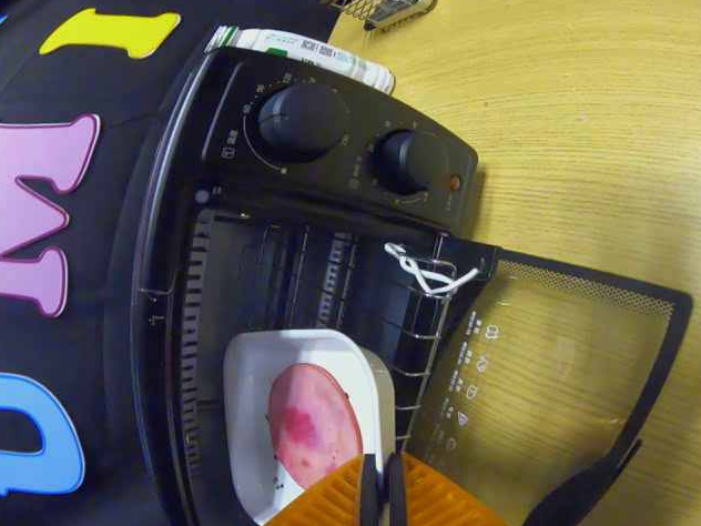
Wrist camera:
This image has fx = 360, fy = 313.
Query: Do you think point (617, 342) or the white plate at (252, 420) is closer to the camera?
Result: Point (617, 342) is in front.
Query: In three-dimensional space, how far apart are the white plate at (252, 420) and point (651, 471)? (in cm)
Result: Around 24.6 centimeters.
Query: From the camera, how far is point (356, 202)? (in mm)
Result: The depth is 165 millimeters.
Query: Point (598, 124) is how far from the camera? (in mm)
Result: 170 millimeters from the camera.
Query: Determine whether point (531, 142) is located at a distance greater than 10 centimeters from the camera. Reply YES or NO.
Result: YES.
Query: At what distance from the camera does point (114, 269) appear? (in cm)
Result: Approximately 51.3 centimeters.
